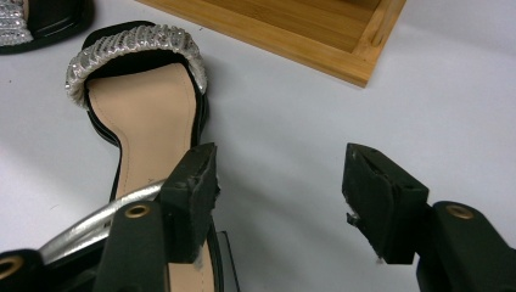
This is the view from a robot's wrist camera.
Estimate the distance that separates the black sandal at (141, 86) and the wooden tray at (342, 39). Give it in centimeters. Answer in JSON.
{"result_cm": 17}

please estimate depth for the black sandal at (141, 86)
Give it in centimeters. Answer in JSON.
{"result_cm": 20}

